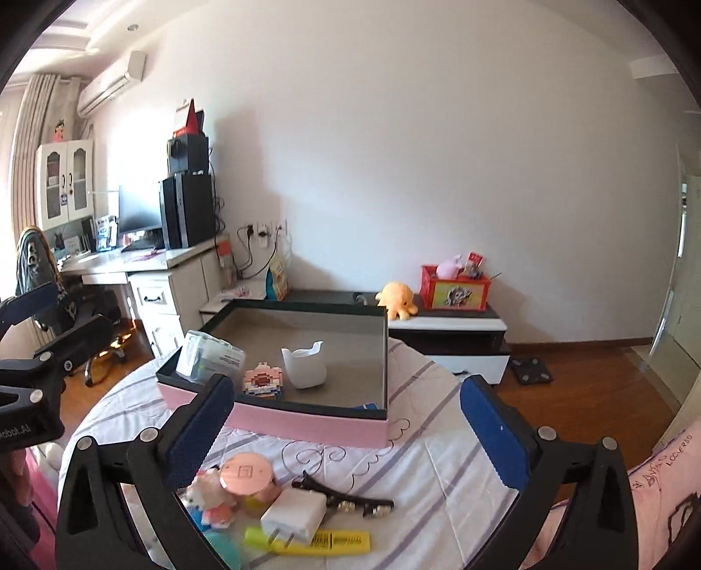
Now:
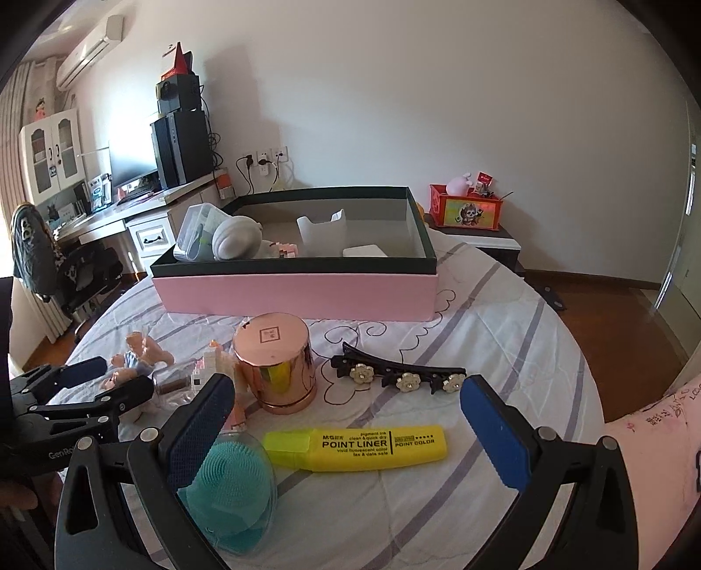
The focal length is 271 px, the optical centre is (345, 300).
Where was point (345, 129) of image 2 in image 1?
[343, 207]
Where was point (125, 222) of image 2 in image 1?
[127, 276]
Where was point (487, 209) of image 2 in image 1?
[476, 290]
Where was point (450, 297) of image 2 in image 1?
[404, 426]
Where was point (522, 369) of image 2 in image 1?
[450, 494]
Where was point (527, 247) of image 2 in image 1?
[515, 323]
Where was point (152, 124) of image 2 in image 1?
[160, 182]
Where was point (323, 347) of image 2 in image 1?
[294, 466]
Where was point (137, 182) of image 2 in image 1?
[142, 233]
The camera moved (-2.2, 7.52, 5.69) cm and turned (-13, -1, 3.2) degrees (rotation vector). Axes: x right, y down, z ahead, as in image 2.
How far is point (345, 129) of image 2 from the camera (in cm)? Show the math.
Match in image 1: (343, 207)
Lens distortion: too large to triangulate
Estimated depth ≈ 112.2 cm
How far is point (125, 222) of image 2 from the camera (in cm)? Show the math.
Match in image 1: (127, 276)
Lens distortion: too large to triangulate
Estimated depth ≈ 90.6 cm
